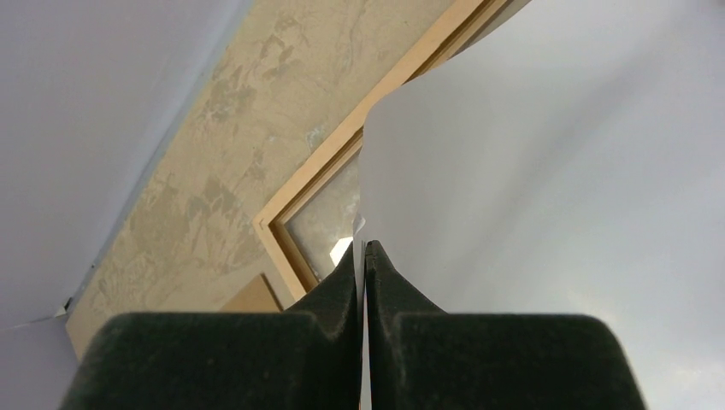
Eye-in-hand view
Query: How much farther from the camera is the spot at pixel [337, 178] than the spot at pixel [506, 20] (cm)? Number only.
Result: 7.2
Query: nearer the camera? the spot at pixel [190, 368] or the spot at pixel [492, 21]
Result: spot at pixel [190, 368]
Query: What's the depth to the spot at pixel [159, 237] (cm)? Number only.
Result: 43.6
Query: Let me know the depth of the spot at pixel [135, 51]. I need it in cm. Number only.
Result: 34.4
